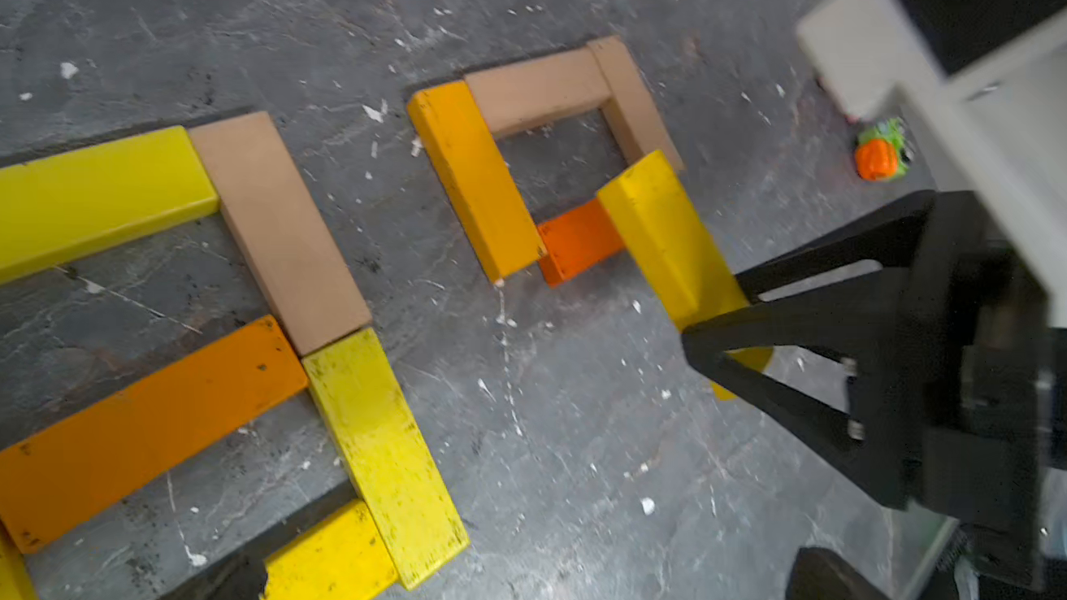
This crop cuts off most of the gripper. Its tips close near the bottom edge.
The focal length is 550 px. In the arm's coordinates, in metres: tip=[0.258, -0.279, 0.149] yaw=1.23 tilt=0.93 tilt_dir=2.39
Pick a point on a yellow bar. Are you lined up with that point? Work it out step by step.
Yellow bar: at (355, 389)
Where the gripper would land, going straight down: (368, 546)
Offset right in the image ~ -0.011 m
Offset up in the image ~ 0.051 m
Image right, in the arm's axes = (cos(yaw), sin(yaw)) = (cos(1.23), sin(1.23)) = (0.334, 0.942)
Image up, in the arm's axes = (-sin(yaw), cos(yaw)) = (-0.942, 0.334)
Move = offset right * image right + offset up * image up = -0.011 * (0.334, 0.942) + 0.051 * (-0.942, 0.334) = (-0.052, 0.007) m
Target = tip + move = (0.258, -0.279) + (-0.052, 0.007) = (0.206, -0.272) m
Length of the move = sqrt((-0.052)**2 + 0.007**2) = 0.052 m
Lined up (within 0.02 m)? 0.052 >= 0.02, so no
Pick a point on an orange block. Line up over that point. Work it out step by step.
Orange block: at (101, 454)
Where the gripper would land, going straight down: (368, 546)
Offset right in the image ~ -0.084 m
Offset up in the image ~ 0.027 m
Image right, in the arm's axes = (cos(yaw), sin(yaw)) = (cos(1.23), sin(1.23)) = (0.334, 0.942)
Image up, in the arm's axes = (-sin(yaw), cos(yaw)) = (-0.942, 0.334)
Move = offset right * image right + offset up * image up = -0.084 * (0.334, 0.942) + 0.027 * (-0.942, 0.334) = (-0.053, -0.070) m
Target = tip + move = (0.258, -0.279) + (-0.053, -0.070) = (0.205, -0.349) m
Length of the move = sqrt((-0.053)**2 + (-0.070)**2) = 0.088 m
Lined up to begin with (within 0.02 m)? 0.088 >= 0.02, so no
